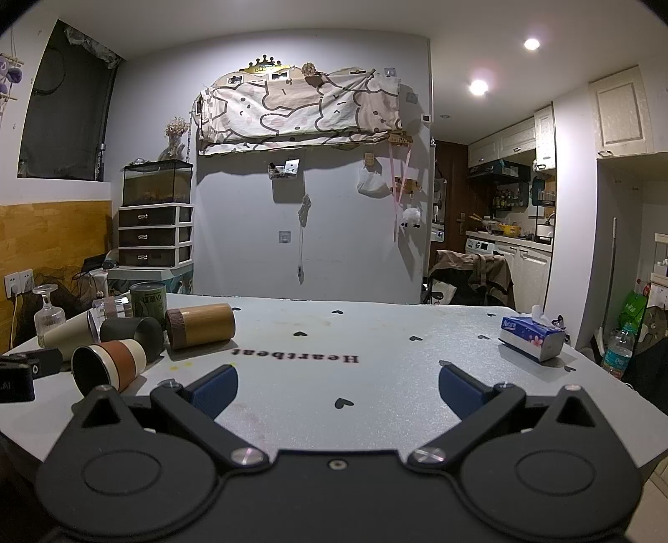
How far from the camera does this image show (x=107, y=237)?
4.463 feet

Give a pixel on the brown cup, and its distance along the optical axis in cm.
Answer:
(111, 366), 31.0 cm

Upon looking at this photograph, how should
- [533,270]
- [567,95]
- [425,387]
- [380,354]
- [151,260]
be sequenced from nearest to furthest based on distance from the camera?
[425,387]
[380,354]
[151,260]
[567,95]
[533,270]

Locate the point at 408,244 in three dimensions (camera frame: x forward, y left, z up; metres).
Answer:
(1.451, -0.324, 0.217)

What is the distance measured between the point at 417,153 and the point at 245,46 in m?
1.071

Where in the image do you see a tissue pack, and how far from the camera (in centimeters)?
(532, 336), 51.1 centimeters

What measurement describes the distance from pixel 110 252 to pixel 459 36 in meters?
2.162

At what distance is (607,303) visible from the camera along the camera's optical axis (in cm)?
135.6

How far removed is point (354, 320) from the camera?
2.388 ft

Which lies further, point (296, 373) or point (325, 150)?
point (325, 150)

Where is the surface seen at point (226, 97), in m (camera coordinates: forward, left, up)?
(1.251, 0.567, 0.953)

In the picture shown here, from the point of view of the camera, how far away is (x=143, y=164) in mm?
1158

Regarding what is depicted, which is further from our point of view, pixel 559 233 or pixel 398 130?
pixel 559 233

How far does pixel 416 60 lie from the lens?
1.232 meters

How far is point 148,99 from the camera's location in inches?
48.96

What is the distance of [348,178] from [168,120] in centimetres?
103.1

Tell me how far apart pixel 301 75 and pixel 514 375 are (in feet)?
4.923

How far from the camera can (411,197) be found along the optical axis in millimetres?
1390

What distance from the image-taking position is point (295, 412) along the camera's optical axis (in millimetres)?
372
